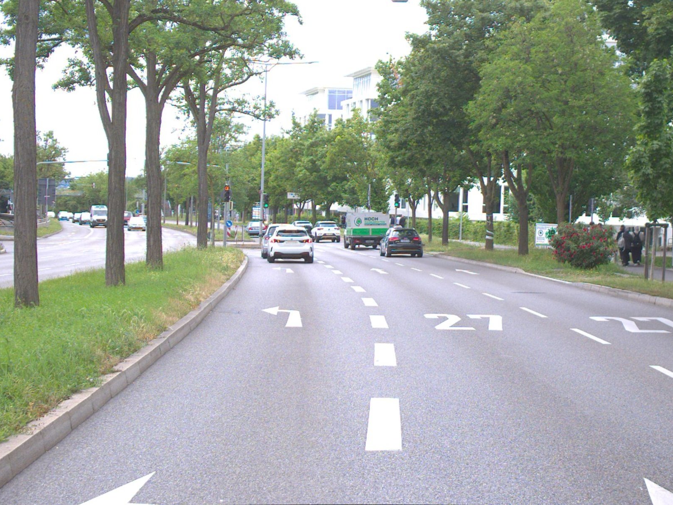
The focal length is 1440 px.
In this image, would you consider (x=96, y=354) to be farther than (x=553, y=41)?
No

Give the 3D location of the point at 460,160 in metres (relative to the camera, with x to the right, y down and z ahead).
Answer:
(5.91, -4.36, 68.83)

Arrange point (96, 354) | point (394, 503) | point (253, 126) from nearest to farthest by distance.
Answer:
point (394, 503) → point (96, 354) → point (253, 126)

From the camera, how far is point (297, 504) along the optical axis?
7.73m

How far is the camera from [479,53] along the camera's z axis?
194 feet

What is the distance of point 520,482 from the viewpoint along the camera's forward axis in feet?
28.1

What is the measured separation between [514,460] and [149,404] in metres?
3.68

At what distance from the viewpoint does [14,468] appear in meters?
8.27

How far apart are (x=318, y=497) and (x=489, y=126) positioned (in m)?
48.9

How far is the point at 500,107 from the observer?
5025 centimetres

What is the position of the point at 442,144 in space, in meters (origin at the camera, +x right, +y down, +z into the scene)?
(4.33, -4.36, 58.72)

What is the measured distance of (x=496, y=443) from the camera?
33.0ft

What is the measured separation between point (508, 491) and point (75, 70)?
3297 centimetres

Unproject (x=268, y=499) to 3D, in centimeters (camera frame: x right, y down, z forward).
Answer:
(-38, 135, 795)

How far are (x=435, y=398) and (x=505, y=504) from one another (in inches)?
193

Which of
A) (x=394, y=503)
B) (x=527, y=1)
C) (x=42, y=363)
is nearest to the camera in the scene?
(x=394, y=503)

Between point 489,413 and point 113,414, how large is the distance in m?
3.04

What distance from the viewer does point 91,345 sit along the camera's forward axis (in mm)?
13406

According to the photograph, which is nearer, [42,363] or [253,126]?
[42,363]

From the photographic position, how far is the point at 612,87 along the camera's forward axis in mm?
48983

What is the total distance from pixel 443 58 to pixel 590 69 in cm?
804

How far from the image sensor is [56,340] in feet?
44.2

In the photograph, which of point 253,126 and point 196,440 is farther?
point 253,126
